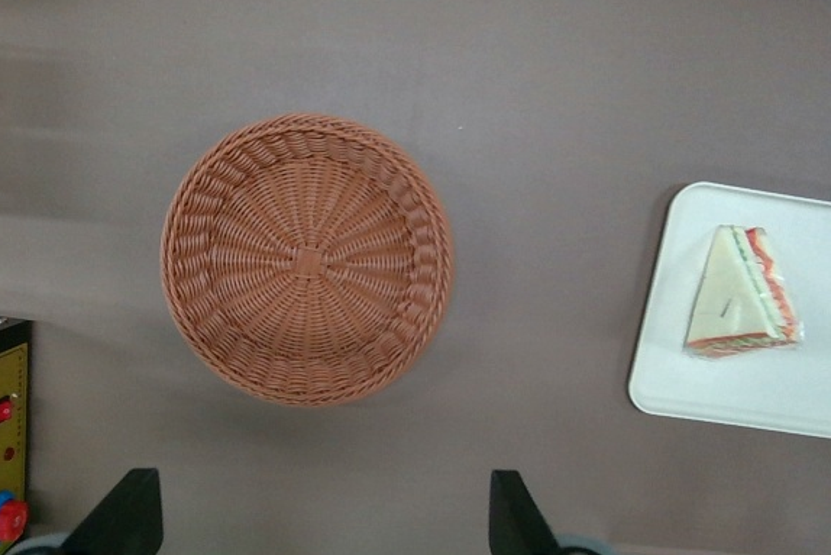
Edge to edge, the basket spans 11.4 inches.
